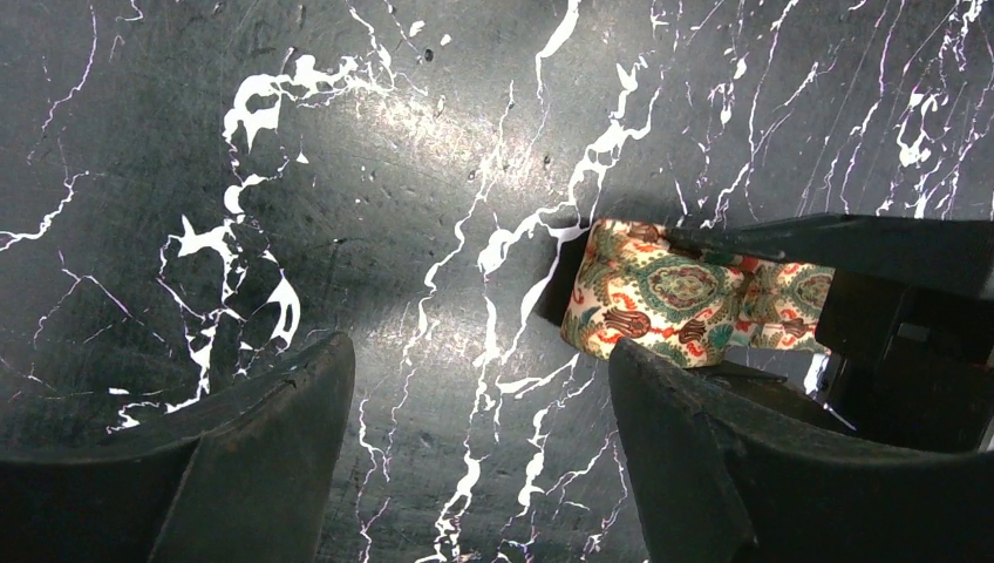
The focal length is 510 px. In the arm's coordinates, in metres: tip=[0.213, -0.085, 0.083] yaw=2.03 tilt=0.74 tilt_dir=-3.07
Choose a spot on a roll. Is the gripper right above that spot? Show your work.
Roll: at (669, 297)
Going straight down, the gripper lands at: (427, 296)
Gap right in the picture: about 0.087 m
Gap up in the picture: about 0.004 m
Picture right, in the arm's axes = (cos(yaw), sin(yaw)) = (cos(2.03), sin(2.03)) = (-0.443, 0.896)
Picture up, in the arm's axes = (-sin(yaw), cos(yaw)) = (-0.896, -0.443)
Move = gap right * picture right + gap up * picture up = 0.087 * (-0.443, 0.896) + 0.004 * (-0.896, -0.443) = (-0.042, 0.076) m
New position = tip + move = (0.213, -0.085) + (-0.042, 0.076) = (0.171, -0.009) m
Distance to move = sqrt((-0.042)^2 + 0.076^2) = 0.087 m
Lined up (within 0.02 m)? 0.087 >= 0.02, so no
